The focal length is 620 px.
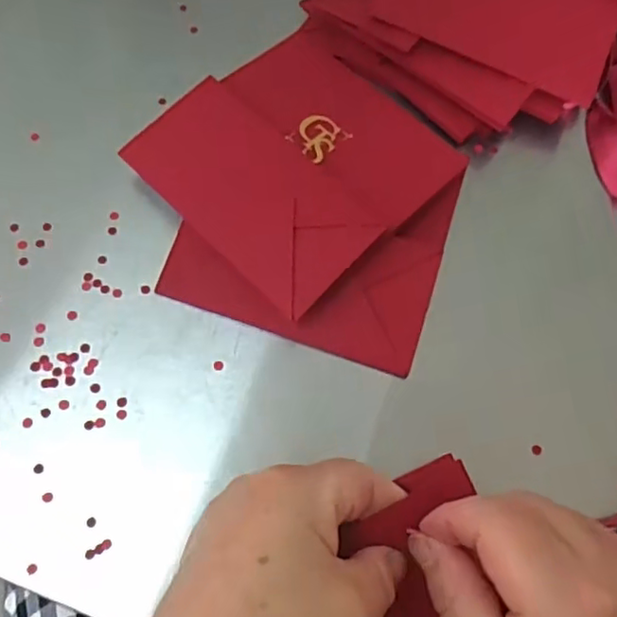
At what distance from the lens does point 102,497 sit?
293mm

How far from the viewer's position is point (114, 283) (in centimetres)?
33.3

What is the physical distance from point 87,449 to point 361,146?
21.8 cm

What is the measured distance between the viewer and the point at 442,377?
443 mm

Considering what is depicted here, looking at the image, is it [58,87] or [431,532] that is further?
[58,87]

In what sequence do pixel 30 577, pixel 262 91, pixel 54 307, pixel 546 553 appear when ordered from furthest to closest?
1. pixel 262 91
2. pixel 54 307
3. pixel 30 577
4. pixel 546 553

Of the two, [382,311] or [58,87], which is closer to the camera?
[382,311]

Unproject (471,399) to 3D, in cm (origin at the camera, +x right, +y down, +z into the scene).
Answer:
(11.5, 6.4, 43.4)

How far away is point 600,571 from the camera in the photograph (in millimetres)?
199

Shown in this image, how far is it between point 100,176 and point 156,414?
0.145m

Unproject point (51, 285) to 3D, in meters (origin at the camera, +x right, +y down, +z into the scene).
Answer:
(-0.137, -0.012, 0.329)

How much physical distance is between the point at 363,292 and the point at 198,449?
11.5cm

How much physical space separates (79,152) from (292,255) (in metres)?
0.151

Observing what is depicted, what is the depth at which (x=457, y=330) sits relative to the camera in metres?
0.435

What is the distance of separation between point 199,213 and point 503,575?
0.219m

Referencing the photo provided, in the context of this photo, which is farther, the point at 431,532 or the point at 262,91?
the point at 262,91

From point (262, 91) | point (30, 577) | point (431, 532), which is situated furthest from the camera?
point (262, 91)

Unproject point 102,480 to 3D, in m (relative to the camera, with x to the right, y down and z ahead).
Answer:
(-0.099, 0.082, 0.296)

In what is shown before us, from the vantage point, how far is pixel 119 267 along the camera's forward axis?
337 millimetres

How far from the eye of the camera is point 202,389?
1.027 feet

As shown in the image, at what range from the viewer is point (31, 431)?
0.302 metres

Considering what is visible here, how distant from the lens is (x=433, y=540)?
0.785 ft

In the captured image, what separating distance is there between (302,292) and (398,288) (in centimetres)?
5.2
